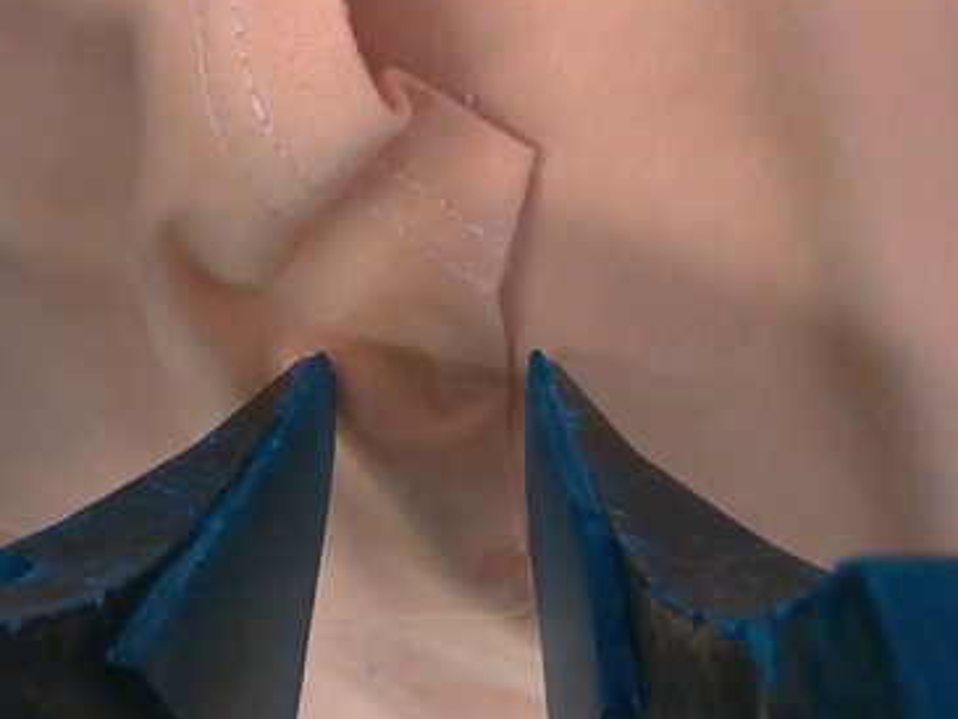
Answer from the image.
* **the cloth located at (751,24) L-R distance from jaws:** right 0.04 m
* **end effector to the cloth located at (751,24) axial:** 0.03 m
